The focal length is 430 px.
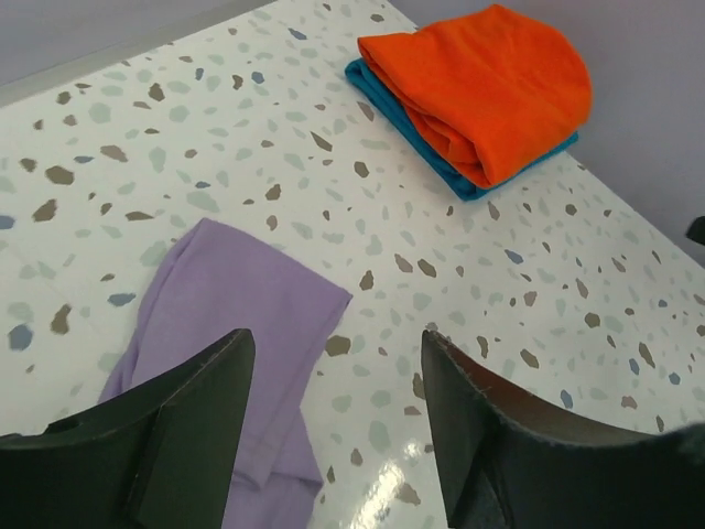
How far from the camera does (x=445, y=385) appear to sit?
112 mm

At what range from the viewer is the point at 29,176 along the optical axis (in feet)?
0.968

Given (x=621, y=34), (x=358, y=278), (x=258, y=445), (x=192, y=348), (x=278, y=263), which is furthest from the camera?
(x=621, y=34)

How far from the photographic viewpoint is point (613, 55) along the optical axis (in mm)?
487

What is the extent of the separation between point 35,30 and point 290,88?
20.2 cm

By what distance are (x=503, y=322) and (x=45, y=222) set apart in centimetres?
36.2

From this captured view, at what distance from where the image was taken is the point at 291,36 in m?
0.455

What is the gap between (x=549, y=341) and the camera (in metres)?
0.390

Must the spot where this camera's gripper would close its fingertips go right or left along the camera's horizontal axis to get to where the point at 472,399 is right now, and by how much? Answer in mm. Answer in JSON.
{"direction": "right", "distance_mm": 31}

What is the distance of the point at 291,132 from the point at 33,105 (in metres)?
0.197

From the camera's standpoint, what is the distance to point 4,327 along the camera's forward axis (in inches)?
9.88

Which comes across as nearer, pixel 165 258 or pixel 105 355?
pixel 105 355

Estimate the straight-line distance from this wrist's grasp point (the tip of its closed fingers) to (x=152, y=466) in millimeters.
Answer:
80

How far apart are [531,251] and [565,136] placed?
0.422 feet

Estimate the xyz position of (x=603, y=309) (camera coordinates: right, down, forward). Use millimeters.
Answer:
(248, 42, 434)

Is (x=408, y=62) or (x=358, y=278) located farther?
(x=408, y=62)

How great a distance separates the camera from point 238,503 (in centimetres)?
23.9

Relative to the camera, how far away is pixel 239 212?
0.340m

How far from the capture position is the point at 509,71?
0.437 m

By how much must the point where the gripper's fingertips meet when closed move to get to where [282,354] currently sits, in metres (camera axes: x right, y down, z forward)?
(-0.045, 0.035, 0.148)

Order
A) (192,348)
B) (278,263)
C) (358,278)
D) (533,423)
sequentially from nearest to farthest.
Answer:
(533,423) < (192,348) < (278,263) < (358,278)

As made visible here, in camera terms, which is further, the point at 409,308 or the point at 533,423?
the point at 409,308

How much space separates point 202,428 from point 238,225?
253mm

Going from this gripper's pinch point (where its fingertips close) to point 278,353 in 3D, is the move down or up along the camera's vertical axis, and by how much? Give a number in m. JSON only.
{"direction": "down", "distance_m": 0.034}

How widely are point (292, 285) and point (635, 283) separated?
383 millimetres

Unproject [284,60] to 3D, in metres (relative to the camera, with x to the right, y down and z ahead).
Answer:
(-0.076, -0.212, 0.435)

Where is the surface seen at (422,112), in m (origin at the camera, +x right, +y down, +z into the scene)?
(0.060, -0.147, 0.406)
